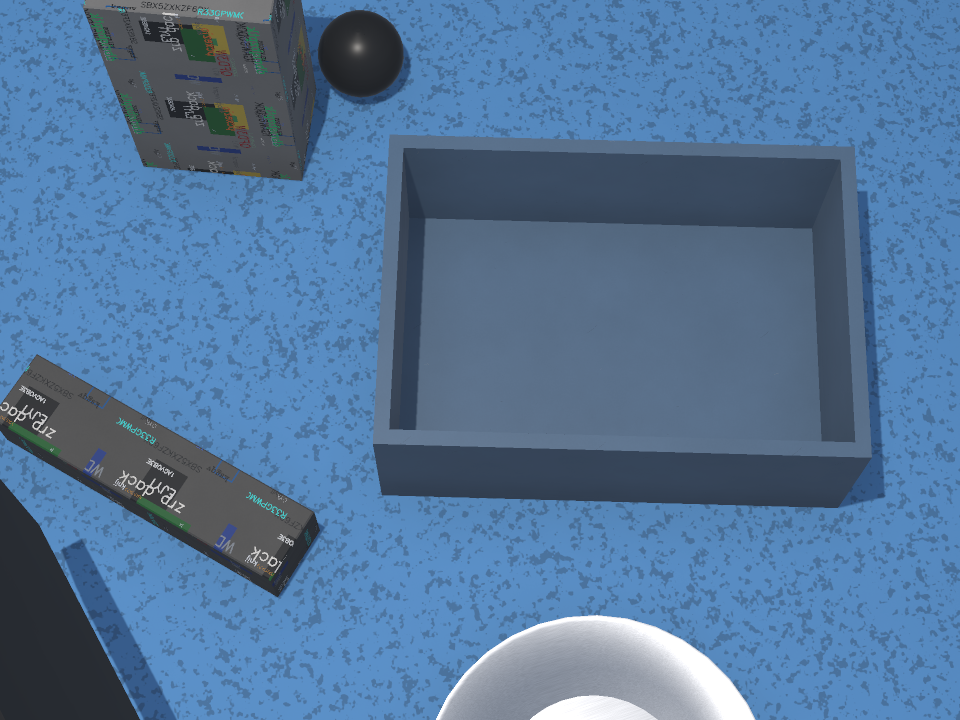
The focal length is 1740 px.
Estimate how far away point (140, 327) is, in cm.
100.1
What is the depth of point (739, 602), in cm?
94.3
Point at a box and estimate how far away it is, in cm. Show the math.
Position in the image: (158, 475)
Edge pixels: (11, 389), (301, 557)
Size in the image = √((301 - 11)² + (557 - 389)²) = 335 px
Real size ≈ 18.3 cm
Depth = focal length · real size / size in the image = 1740 · 18.3 / 335 = 95.1 cm
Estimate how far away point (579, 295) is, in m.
1.005
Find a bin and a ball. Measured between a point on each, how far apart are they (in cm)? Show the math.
Bin: pixel (621, 322), depth ≈ 99.9 cm
Ball: pixel (360, 53), depth ≈ 101.2 cm
Difference across the image ≈ 21.7 cm
Depth difference = 101.2 - 99.9 = 1.3 cm
Total distance = √(difference across the image² + depth difference²) = √(21.7² + 1.3²) = 21.7 cm
